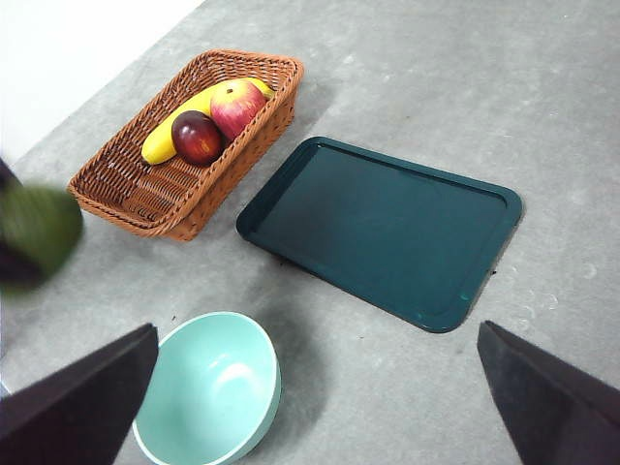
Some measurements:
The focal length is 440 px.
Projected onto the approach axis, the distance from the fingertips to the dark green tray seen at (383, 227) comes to 0.31 m.
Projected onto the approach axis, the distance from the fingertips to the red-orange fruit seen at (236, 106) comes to 0.43 m.
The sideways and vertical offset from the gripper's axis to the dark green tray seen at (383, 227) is 0.07 m to the right and 0.08 m down.
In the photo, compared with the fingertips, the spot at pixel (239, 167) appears higher.
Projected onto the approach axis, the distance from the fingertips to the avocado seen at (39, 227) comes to 0.09 m.
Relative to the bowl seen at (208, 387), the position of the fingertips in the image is higher.
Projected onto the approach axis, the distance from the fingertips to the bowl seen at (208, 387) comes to 0.21 m.
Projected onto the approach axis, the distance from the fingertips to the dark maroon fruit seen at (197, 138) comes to 0.42 m.
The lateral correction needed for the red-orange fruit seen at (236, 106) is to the left.
